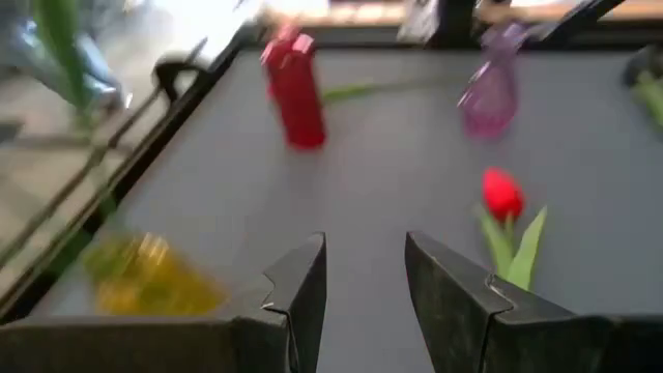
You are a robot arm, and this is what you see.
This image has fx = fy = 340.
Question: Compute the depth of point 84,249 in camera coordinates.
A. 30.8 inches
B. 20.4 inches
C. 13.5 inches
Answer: C

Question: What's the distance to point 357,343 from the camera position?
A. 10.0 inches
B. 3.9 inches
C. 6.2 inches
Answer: A

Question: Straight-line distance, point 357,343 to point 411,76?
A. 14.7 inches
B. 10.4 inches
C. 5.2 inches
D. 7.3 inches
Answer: A

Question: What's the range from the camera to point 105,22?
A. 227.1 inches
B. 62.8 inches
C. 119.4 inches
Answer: C

